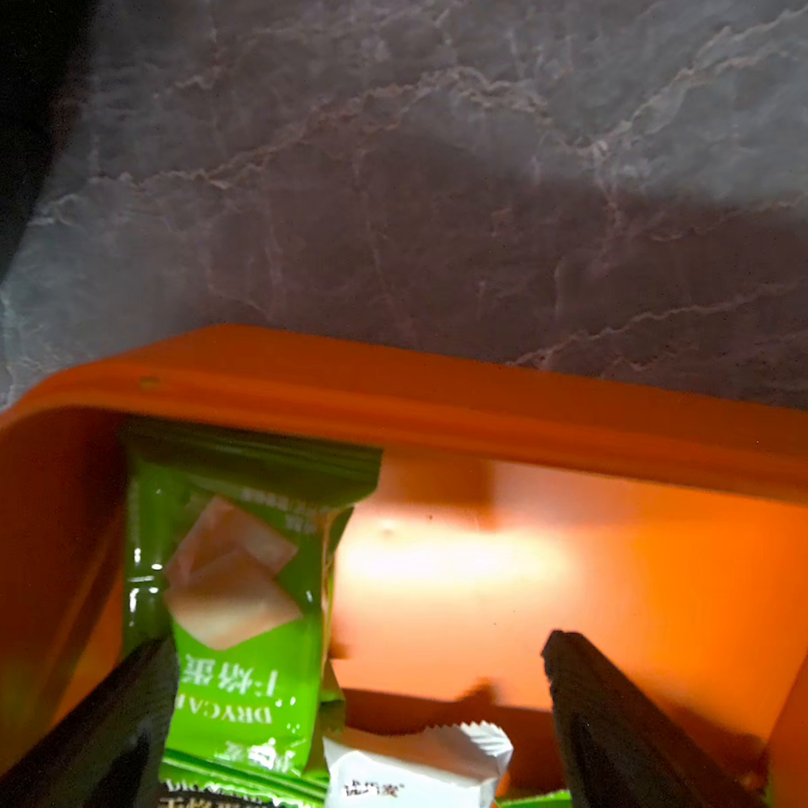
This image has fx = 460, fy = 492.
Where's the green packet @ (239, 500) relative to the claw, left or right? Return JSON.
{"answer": "left"}
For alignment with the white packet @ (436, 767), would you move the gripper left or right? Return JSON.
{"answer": "right"}
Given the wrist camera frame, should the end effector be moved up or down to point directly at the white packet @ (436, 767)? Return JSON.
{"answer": "down"}
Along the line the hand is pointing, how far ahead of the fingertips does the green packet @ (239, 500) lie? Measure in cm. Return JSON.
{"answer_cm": 0.7}
